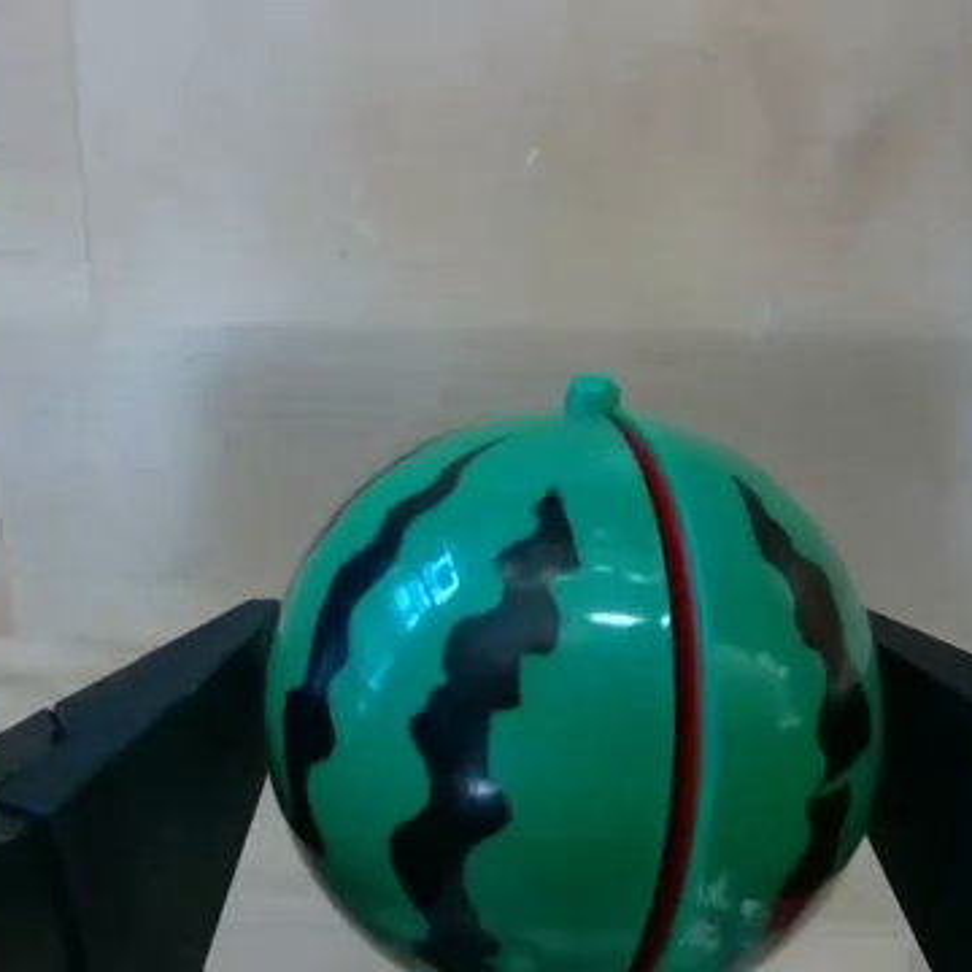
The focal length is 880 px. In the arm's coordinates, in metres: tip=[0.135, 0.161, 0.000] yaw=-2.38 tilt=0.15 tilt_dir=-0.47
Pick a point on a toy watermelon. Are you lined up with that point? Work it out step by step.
Toy watermelon: pixel (576, 687)
Spot straight below the gripper: (568, 647)
Error right in the picture: about 0.000 m
Error up in the picture: about 0.013 m (measured in the arm's xy plane; from this camera angle, the point appears below the landing spot)
Picture right, in the arm's axes = (cos(yaw), sin(yaw)) = (cos(-2.38), sin(-2.38)) = (-0.724, -0.690)
Picture up, in the arm's axes = (-sin(yaw), cos(yaw)) = (0.690, -0.724)
Move = error right * picture right + error up * picture up = 0.000 * (-0.724, -0.690) + 0.013 * (0.690, -0.724) = (0.009, -0.009) m
New position = tip + move = (0.135, 0.161) + (0.009, -0.009) = (0.144, 0.152) m
Distance to move = sqrt(0.009^2 + (-0.009)^2) = 0.013 m
Lined up (within 0.02 m)? 0.013 < 0.02, so yes
